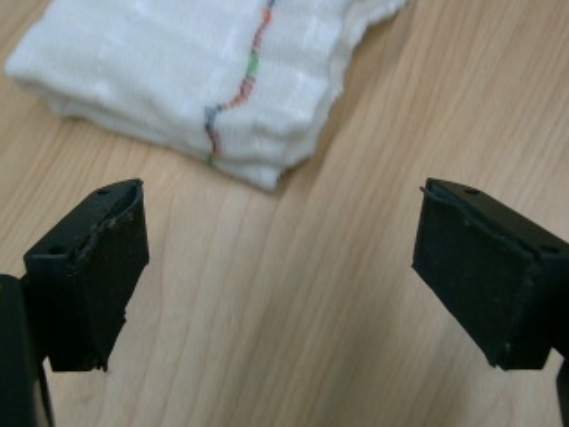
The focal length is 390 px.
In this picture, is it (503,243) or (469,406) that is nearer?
(503,243)

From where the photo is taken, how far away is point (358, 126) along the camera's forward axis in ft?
0.53

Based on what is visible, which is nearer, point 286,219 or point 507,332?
point 507,332

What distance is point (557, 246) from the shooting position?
0.236 feet

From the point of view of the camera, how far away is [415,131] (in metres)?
0.16

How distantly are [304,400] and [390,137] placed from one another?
102 mm

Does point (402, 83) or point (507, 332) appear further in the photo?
point (402, 83)

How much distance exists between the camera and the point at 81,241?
0.07 metres

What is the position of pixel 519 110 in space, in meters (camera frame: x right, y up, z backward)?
(0.088, 0.039, -0.153)

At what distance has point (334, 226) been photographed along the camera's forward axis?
14.7cm

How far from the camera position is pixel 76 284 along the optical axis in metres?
0.07

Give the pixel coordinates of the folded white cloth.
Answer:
[198, 70]

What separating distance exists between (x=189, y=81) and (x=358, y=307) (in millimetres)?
106

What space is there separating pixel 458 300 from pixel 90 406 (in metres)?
0.13

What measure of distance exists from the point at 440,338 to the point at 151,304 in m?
0.10

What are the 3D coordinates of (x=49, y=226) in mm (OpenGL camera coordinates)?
(-104, -6, -164)

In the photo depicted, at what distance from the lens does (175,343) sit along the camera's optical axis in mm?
139

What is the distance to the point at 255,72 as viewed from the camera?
14.9 cm
